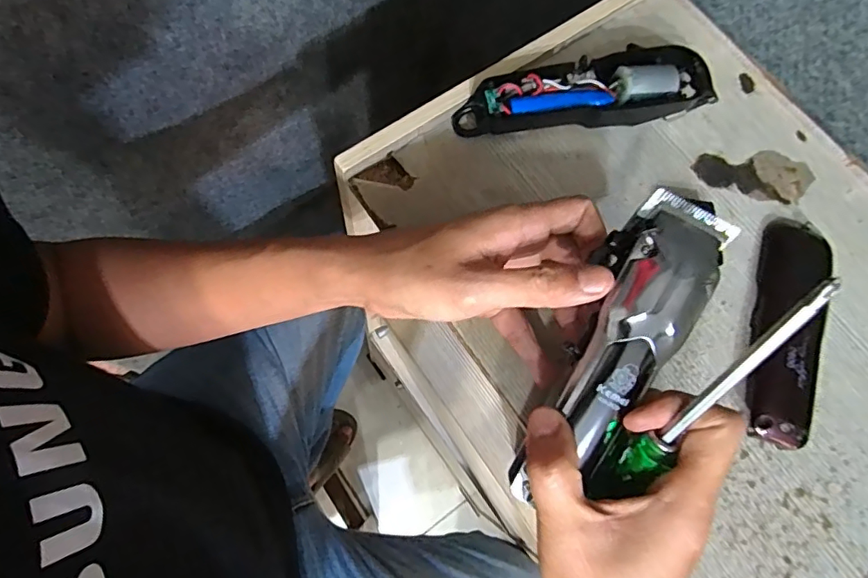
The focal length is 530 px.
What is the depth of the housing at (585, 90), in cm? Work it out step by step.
Edge pixels: (451, 122), (708, 68)
Physical span ≈ 18.3 cm
Span in pixels = √((708 - 451)² + (122 - 68)²) = 263 px
Depth = focal length · physical span / span in pixels = 530 · 18.3 / 263 = 36.9 cm
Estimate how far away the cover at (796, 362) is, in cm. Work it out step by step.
Edge pixels: (801, 223), (773, 444)
Physical span ≈ 13.9 cm
Span in pixels = √((801 - 773)² + (444 - 223)²) = 223 px
Depth = focal length · physical span / span in pixels = 530 · 13.9 / 223 = 33.0 cm
